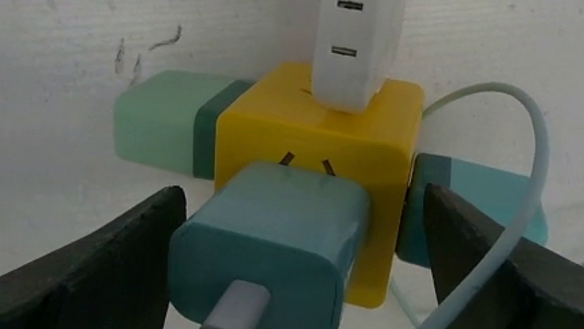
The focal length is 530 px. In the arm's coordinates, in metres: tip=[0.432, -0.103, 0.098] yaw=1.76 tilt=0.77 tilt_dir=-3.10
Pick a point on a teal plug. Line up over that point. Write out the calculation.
Teal plug: pixel (285, 229)
Going straight down, the gripper lands at: (305, 193)
Gap right in the picture ≈ -0.007 m
Gap up in the picture ≈ -0.002 m
Picture right, in the arm's axes = (cos(yaw), sin(yaw)) = (cos(1.76), sin(1.76)) = (-0.188, 0.982)
Picture up, in the arm's axes = (-sin(yaw), cos(yaw)) = (-0.982, -0.188)
Move = gap right * picture right + gap up * picture up = -0.007 * (-0.188, 0.982) + (-0.002) * (-0.982, -0.188) = (0.003, -0.006) m
New position = tip + move = (0.432, -0.103) + (0.003, -0.006) = (0.435, -0.109) m
Distance to move = sqrt(0.003^2 + (-0.006)^2) = 0.007 m
Already lined up (within 0.02 m)? 0.007 < 0.02, so yes
